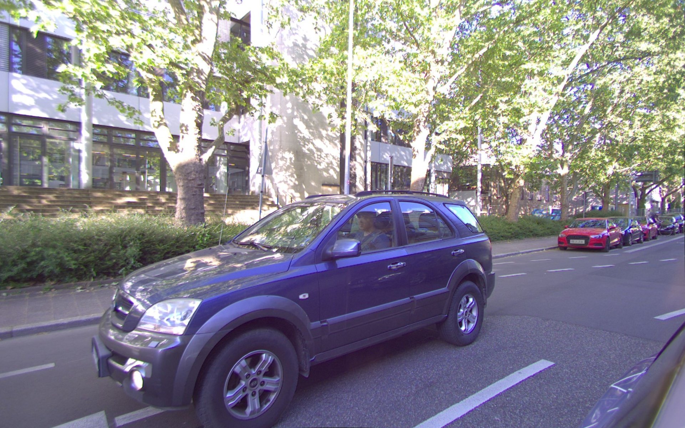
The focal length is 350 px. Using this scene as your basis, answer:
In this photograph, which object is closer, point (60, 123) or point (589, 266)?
point (589, 266)

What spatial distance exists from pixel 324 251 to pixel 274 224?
1127mm

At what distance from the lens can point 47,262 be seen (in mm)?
6131

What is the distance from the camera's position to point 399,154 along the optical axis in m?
31.9

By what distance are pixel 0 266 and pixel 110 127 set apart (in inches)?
559

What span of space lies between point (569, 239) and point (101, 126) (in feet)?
73.9

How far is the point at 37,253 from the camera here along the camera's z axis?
20.5 feet

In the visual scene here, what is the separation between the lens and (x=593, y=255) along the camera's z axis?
12916 mm

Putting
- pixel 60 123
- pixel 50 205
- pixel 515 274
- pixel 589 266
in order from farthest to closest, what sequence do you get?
1. pixel 60 123
2. pixel 50 205
3. pixel 589 266
4. pixel 515 274

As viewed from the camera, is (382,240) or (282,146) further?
(282,146)

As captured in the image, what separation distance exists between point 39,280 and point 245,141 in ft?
55.3

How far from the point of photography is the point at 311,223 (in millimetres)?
3180

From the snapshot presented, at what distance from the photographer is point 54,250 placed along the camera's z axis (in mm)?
6237

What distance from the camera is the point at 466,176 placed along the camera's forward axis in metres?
41.0

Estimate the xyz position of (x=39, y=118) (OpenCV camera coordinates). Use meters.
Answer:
(-13.62, -4.03, 16.18)

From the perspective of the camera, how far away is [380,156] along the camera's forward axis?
30.3m

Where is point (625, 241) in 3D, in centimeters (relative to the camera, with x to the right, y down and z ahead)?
(1335, 140, 1642)

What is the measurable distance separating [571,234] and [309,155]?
13029 millimetres

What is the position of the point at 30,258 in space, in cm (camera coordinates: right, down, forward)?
(-533, 80, 615)

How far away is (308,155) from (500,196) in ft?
127

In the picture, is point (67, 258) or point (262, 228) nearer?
point (262, 228)

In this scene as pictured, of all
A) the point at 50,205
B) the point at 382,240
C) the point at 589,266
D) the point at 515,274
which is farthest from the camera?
the point at 50,205

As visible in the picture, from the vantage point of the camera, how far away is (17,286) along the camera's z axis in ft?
20.0
